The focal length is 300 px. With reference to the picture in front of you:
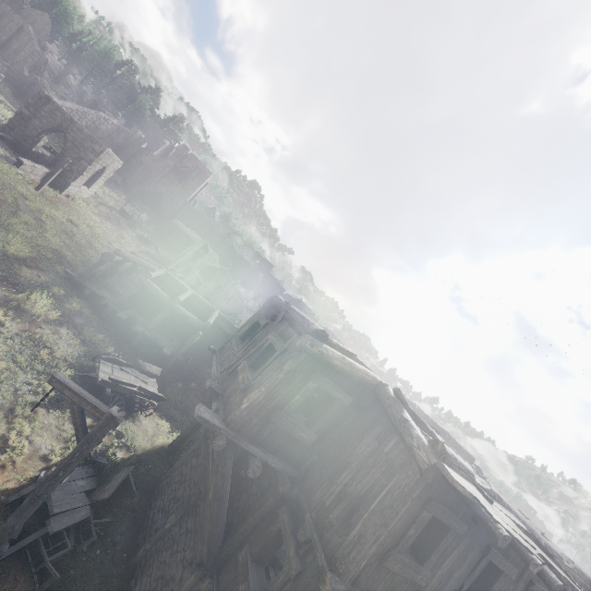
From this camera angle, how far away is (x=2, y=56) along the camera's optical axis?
38.0 m

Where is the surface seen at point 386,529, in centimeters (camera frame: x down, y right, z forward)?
(410, 159, 518)

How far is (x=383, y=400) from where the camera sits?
706cm

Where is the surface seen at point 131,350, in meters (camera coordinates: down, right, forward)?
(3.20, -9.53, 17.19)

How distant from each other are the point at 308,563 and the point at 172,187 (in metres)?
50.9

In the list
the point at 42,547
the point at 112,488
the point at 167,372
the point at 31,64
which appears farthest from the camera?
the point at 31,64

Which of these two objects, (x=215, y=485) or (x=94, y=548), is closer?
(x=215, y=485)

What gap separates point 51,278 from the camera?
1521 centimetres

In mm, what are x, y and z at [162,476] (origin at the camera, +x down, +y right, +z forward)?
(7470, -5483, 12227)

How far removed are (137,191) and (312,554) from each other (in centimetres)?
4802

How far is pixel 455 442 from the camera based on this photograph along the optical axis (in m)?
34.3

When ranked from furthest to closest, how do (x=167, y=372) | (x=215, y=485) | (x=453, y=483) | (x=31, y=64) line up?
1. (x=31, y=64)
2. (x=167, y=372)
3. (x=215, y=485)
4. (x=453, y=483)

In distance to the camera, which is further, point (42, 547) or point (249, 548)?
point (42, 547)

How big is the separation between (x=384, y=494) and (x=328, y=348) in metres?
2.96

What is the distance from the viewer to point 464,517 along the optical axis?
5863 mm

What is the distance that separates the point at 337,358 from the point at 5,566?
8999 mm

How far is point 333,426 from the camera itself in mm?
7328

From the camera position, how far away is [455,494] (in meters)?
5.69

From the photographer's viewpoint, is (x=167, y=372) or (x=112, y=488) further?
(x=167, y=372)

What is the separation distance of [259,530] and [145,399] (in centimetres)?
915

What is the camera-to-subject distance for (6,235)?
586 inches

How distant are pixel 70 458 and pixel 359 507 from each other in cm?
569

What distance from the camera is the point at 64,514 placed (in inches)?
309
